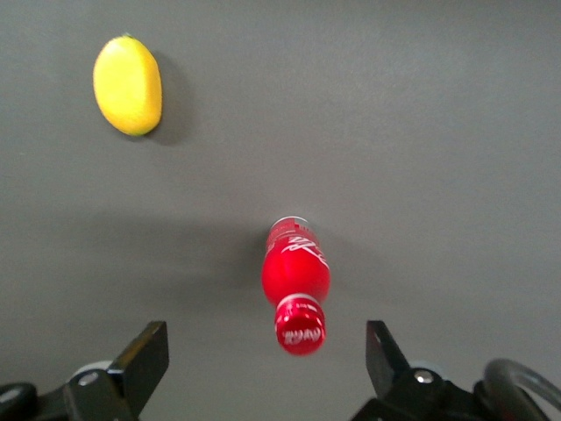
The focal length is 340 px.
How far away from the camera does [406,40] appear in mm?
318

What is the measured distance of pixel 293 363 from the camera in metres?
0.38

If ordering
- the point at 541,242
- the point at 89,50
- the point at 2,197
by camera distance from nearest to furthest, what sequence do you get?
the point at 89,50 < the point at 2,197 < the point at 541,242

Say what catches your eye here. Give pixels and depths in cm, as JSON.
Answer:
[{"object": "upright coke bottle", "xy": [295, 279], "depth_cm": 20.3}]

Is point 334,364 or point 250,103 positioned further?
point 334,364

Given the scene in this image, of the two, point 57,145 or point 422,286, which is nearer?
point 57,145

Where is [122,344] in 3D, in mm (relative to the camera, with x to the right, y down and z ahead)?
(-177, 145, 365)

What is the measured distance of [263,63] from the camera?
31.8 centimetres

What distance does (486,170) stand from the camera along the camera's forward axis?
1.122ft

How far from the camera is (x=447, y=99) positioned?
1.077ft

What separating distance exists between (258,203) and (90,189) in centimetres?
16.7

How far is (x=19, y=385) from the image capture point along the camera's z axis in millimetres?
100

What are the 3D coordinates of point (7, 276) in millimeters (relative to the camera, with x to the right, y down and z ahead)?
(-289, 68, 349)

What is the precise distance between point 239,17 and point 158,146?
0.468 ft

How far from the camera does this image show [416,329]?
1.219 ft

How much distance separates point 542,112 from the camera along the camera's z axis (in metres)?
0.33

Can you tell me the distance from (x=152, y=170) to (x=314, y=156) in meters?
0.16

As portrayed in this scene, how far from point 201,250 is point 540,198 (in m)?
0.36
